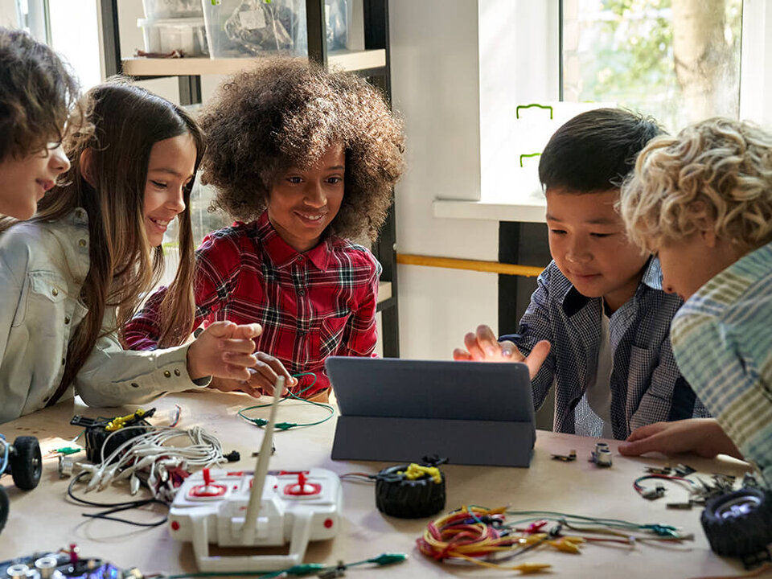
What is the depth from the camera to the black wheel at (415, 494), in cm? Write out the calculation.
Edges: (375, 491), (446, 491)
True span across the line of sight: about 7.1 cm
Span in pixels = 446 - 375 = 71 px
Focal length: about 920 px
Depth = focal length * true span / span in pixels = 920 * 7.1 / 71 = 92.0 cm
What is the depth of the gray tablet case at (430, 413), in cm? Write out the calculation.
Edges: (337, 407), (533, 415)
True span across the line of sight: about 23.1 cm
Span in pixels = sqrt((533 - 337)^2 + (415 - 407)^2) = 196 px
Depth = focal length * true span / span in pixels = 920 * 23.1 / 196 = 108.4 cm
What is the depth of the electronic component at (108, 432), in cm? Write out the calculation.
Edges: (70, 422), (154, 413)
True span across the line of sight: about 10.1 cm
Span in pixels = sqrt((154 - 70)^2 + (422 - 413)^2) = 84 px
Depth = focal length * true span / span in pixels = 920 * 10.1 / 84 = 110.6 cm
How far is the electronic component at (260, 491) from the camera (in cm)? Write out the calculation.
Edges: (199, 571), (326, 469)
True span across the line of sight: about 15.1 cm
Span in pixels = sqrt((326 - 199)^2 + (571 - 469)^2) = 163 px
Depth = focal length * true span / span in pixels = 920 * 15.1 / 163 = 85.2 cm
